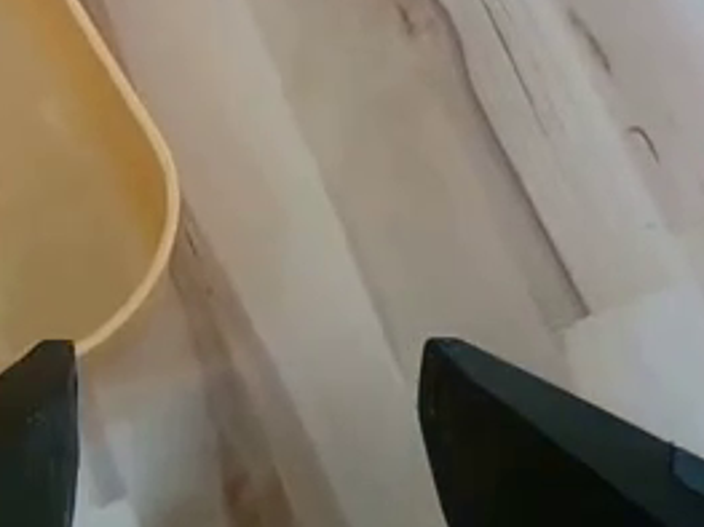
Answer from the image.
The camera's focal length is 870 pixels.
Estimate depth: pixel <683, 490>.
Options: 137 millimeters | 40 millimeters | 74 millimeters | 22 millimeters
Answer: 74 millimeters
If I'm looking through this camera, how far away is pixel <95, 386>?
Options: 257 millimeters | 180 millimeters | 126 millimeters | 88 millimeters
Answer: 257 millimeters
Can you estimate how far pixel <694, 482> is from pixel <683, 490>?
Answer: 2 millimeters
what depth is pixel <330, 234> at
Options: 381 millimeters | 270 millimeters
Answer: 270 millimeters
